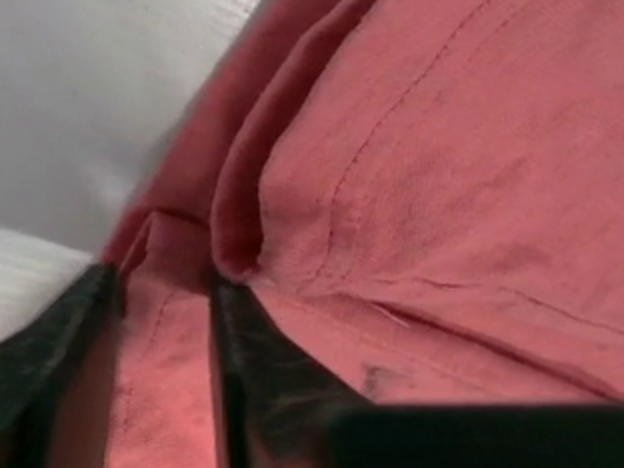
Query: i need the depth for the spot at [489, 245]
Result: Approx. 16.4 centimetres.
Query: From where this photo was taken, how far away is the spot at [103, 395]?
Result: Approx. 13.5 centimetres.
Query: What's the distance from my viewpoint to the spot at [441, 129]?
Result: Approx. 13.8 centimetres.
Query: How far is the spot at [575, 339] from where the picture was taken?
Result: Approx. 20.0 centimetres.
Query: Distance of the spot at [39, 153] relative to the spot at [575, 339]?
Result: Approx. 13.5 centimetres.
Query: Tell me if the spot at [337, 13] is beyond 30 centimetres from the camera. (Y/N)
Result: N.
